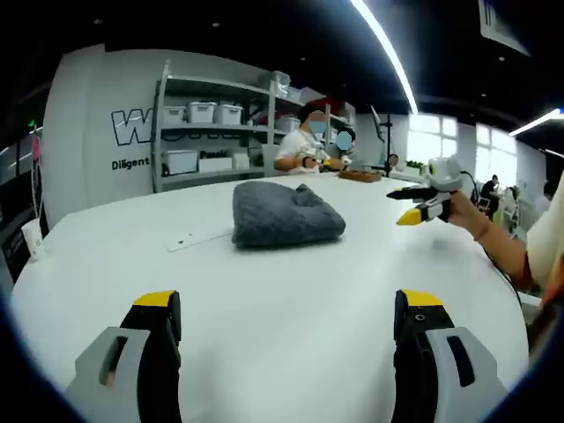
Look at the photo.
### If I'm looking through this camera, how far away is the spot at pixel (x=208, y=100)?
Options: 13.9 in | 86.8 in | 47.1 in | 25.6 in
86.8 in

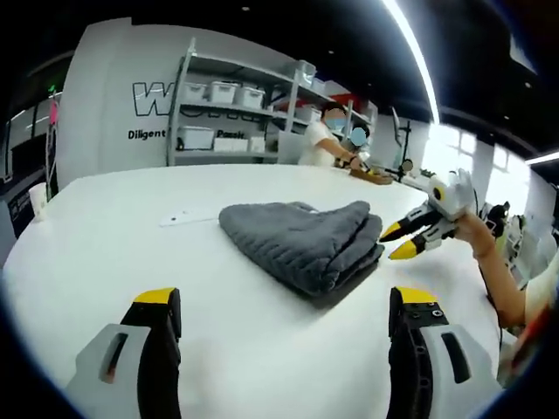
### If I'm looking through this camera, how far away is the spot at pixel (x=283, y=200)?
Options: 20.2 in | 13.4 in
20.2 in

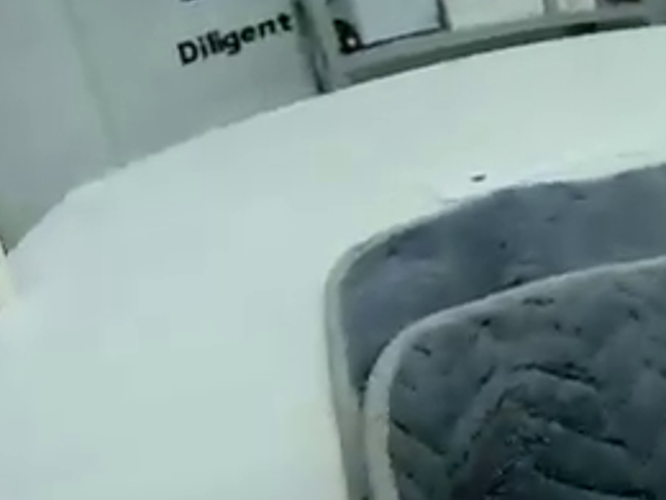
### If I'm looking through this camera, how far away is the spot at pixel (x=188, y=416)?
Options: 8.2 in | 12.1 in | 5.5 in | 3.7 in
8.2 in

